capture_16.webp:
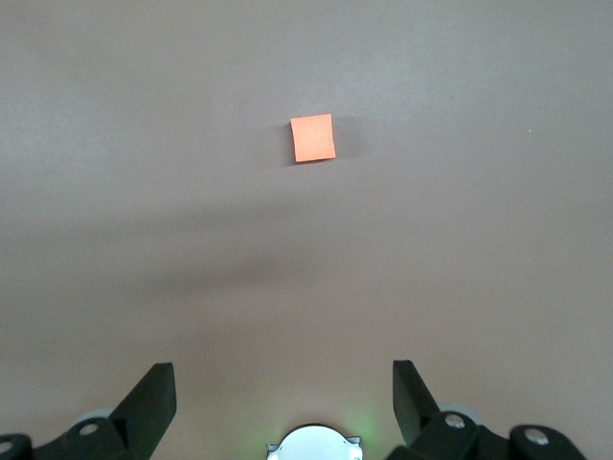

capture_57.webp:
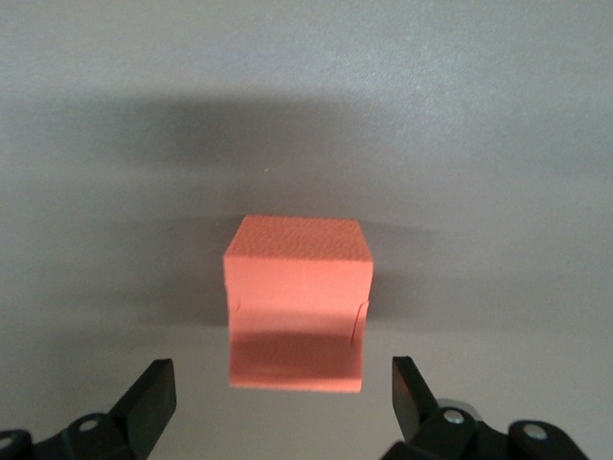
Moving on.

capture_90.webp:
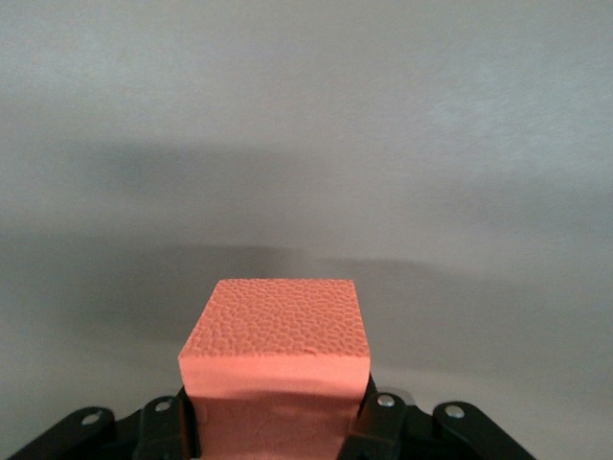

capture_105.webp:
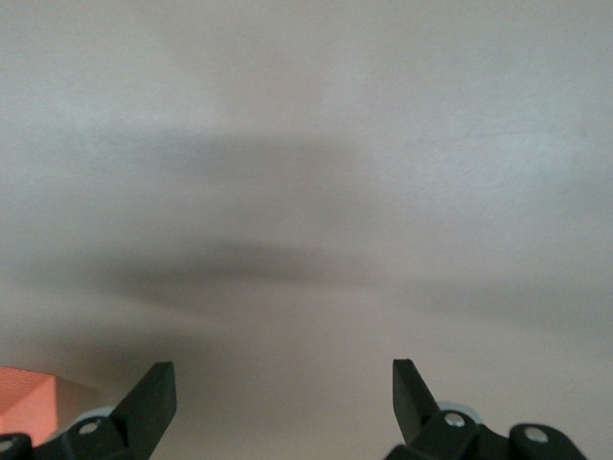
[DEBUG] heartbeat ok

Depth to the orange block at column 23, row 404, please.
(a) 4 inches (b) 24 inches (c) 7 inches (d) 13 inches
d
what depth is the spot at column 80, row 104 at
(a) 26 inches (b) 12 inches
b
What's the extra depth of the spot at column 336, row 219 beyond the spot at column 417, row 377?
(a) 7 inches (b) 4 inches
a
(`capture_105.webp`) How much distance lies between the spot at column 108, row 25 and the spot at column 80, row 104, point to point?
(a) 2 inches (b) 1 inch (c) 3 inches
c
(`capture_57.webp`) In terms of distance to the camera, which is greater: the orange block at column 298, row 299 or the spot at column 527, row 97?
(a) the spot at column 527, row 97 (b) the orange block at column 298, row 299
a
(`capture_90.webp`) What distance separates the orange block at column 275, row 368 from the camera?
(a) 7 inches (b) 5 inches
b
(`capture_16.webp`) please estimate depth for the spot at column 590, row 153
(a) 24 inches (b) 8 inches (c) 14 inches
a
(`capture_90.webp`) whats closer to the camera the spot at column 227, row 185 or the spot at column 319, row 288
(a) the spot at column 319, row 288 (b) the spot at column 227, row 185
a
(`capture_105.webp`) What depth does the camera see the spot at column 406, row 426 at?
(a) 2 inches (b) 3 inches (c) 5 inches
c
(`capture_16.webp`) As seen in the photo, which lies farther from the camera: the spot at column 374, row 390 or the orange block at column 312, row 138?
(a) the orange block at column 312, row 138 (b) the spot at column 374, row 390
b
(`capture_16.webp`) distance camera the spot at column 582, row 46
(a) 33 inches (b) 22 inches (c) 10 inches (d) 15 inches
b
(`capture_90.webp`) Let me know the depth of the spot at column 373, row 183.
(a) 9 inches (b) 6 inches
a
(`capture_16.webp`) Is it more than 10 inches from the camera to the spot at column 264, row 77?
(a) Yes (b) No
a
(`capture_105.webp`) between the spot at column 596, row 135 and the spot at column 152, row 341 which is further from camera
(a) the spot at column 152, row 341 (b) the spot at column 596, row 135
a
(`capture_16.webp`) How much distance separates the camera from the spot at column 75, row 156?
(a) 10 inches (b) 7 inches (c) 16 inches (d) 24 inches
d
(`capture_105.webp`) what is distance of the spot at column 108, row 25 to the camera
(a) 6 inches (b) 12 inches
b
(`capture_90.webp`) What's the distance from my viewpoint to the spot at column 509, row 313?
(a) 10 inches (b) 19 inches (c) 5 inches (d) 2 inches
a
